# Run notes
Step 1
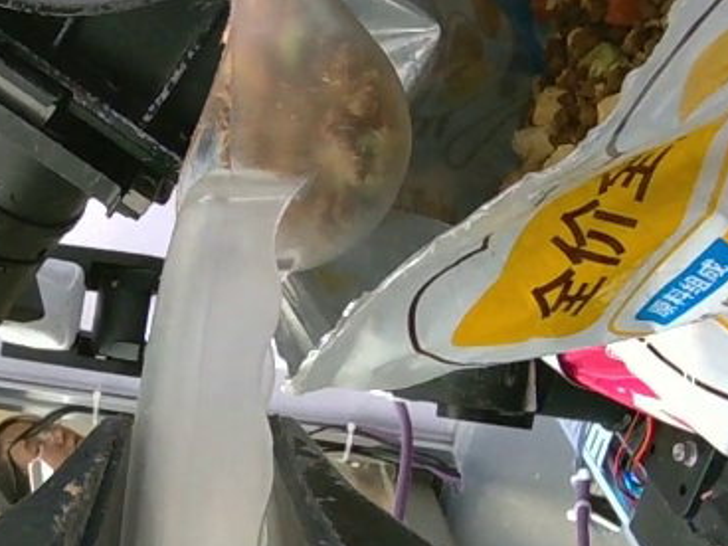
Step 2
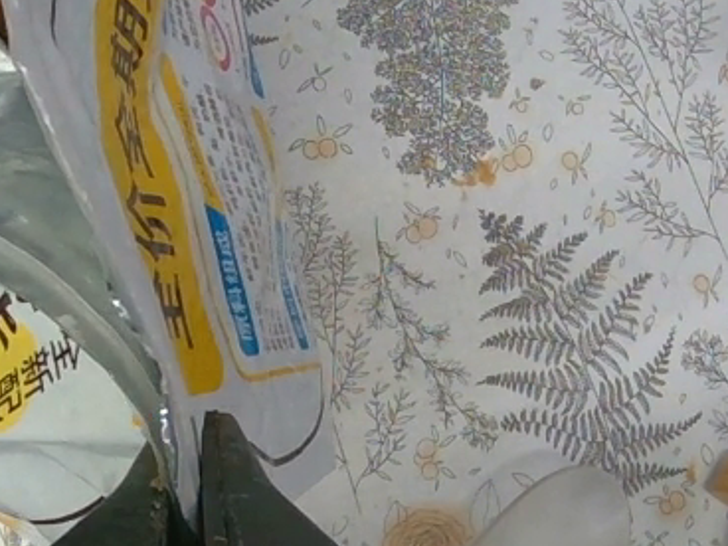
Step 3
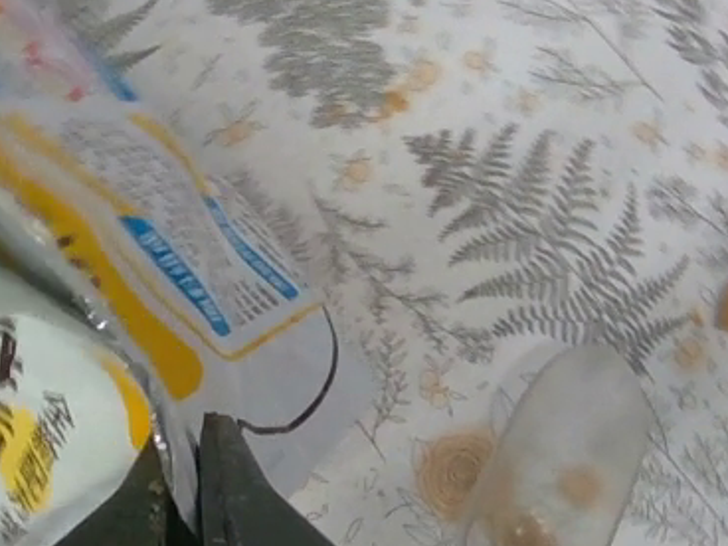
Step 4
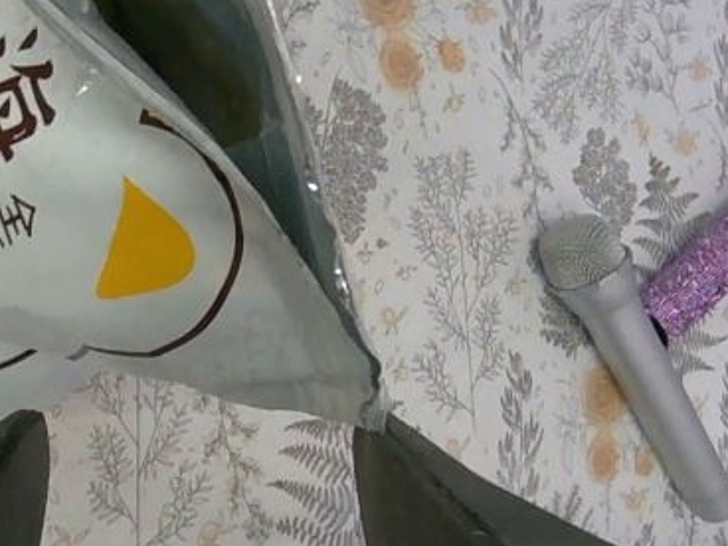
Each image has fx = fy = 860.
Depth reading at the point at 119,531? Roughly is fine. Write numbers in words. Sixteen inches.
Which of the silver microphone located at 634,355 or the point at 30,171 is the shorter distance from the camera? The point at 30,171.
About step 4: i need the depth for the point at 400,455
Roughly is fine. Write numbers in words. Five inches.
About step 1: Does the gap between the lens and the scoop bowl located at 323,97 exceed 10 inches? No.
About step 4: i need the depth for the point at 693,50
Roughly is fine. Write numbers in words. Twenty-six inches.
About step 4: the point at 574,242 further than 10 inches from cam Yes.
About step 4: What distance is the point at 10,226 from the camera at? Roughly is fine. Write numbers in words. Seven inches.
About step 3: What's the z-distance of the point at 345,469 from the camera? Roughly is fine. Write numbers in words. Sixteen inches.
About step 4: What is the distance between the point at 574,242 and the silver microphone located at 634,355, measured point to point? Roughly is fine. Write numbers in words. Three inches.
